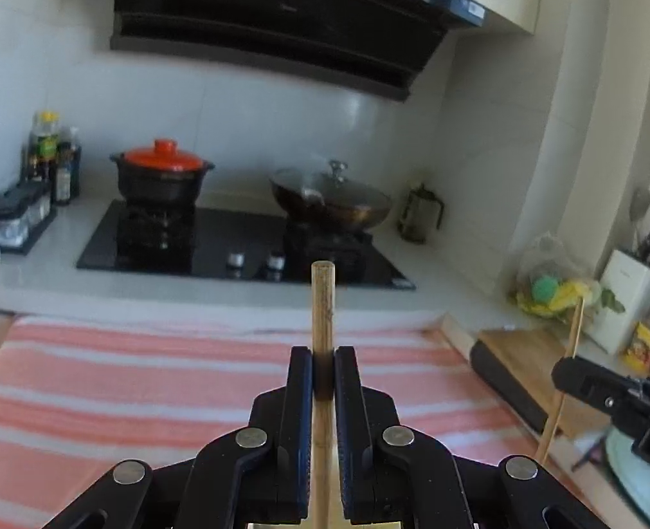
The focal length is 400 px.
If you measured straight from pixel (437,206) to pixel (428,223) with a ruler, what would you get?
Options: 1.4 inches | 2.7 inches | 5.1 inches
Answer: 2.7 inches
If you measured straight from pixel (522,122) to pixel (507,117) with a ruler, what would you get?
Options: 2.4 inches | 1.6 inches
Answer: 2.4 inches
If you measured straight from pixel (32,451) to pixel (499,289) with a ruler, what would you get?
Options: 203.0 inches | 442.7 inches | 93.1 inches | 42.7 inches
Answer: 42.7 inches
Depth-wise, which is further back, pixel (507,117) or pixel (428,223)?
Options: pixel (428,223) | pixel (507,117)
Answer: pixel (428,223)
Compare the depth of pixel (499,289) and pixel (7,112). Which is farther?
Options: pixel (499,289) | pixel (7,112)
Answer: pixel (499,289)
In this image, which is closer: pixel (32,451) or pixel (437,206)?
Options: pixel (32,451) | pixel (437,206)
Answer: pixel (32,451)
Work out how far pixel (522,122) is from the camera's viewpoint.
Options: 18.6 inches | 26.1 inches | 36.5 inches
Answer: 36.5 inches
